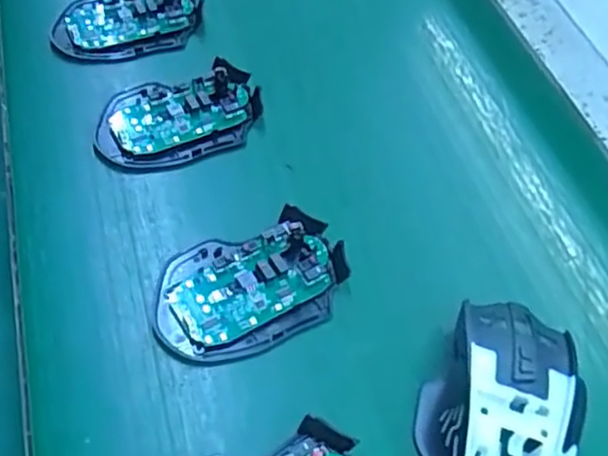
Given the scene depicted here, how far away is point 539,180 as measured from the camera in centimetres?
48.8

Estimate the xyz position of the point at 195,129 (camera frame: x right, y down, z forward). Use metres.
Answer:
(-0.073, -0.066, 0.452)

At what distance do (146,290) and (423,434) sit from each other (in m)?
0.166

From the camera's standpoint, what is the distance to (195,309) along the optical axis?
1.248 ft

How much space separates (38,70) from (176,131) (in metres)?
0.122

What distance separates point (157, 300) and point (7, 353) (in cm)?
8.7

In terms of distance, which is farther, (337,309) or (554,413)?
(337,309)

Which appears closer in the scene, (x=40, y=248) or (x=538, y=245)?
(x=40, y=248)

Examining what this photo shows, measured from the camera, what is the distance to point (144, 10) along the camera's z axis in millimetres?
505

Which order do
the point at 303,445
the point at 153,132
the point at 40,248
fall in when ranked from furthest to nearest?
the point at 153,132, the point at 40,248, the point at 303,445

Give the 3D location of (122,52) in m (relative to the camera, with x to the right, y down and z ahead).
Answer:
(-0.134, -0.129, 0.487)

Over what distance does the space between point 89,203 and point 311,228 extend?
5.44 inches

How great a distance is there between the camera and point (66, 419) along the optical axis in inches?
13.51

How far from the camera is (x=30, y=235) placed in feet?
1.303

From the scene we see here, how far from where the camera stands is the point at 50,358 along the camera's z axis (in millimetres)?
363

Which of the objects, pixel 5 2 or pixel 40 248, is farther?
pixel 5 2

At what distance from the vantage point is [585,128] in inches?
20.57

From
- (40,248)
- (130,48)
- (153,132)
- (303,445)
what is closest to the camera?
(303,445)

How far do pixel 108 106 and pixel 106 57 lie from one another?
0.053 meters

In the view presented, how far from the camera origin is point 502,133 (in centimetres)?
50.4

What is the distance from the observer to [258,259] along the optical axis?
1.315 ft

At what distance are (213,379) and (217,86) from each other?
0.672 ft

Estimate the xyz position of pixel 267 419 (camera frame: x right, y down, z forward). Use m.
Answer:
(-0.020, 0.098, 0.359)
